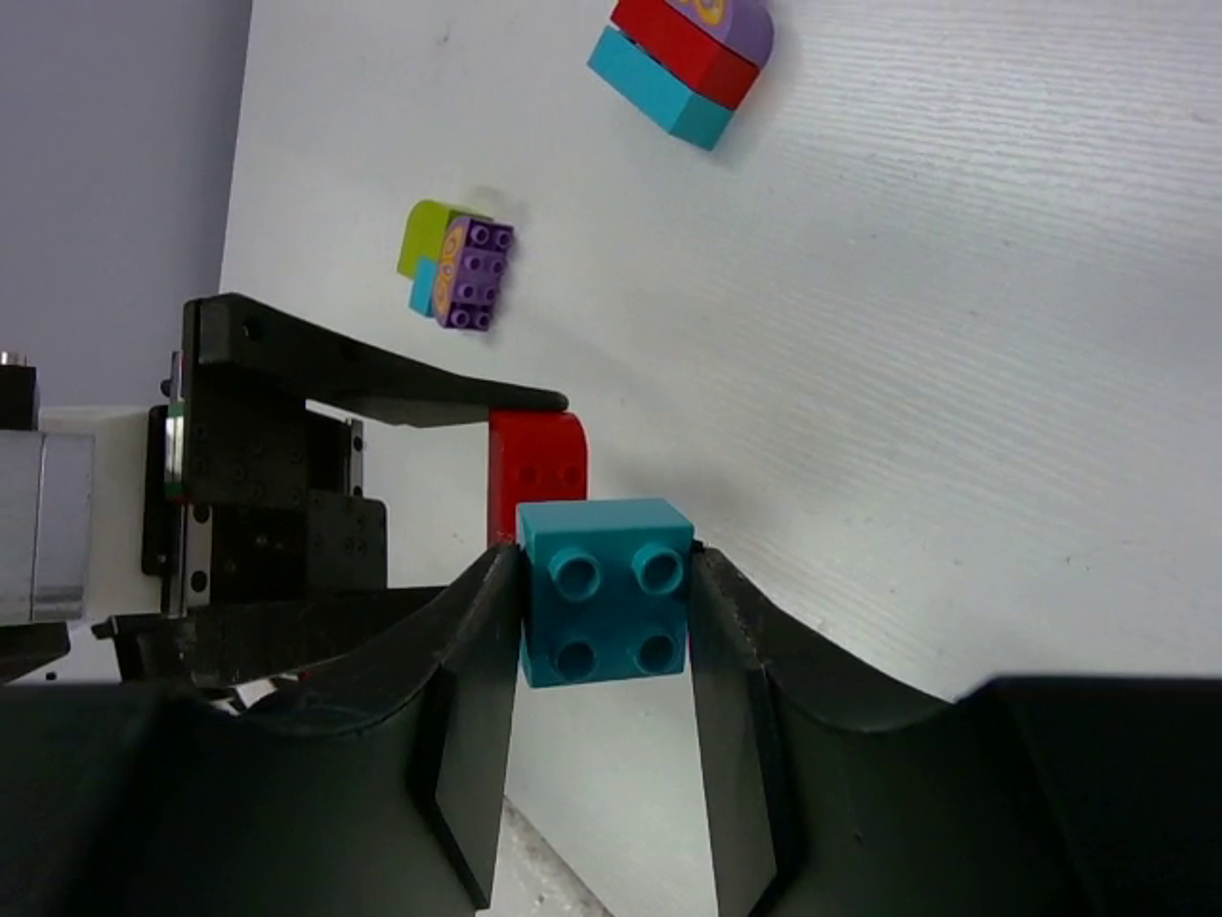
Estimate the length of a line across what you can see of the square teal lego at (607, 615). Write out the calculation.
Real size ≈ 3.5 cm
Endpoints: (604, 501), (609, 681)
Size in pixels = √((609 − 604)² + (681 − 501)²) = 180 px
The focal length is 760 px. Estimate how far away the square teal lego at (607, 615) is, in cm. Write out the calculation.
Depth = focal length × real size / size in pixels = 760 × 3.5 / 180 = 14.8 cm
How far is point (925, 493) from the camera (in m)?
0.282
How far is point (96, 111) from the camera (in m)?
0.622
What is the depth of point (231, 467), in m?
0.224
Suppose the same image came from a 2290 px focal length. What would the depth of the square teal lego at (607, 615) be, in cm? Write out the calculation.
Depth = focal length × real size / size in pixels = 2290 × 3.5 / 180 = 44.5 cm
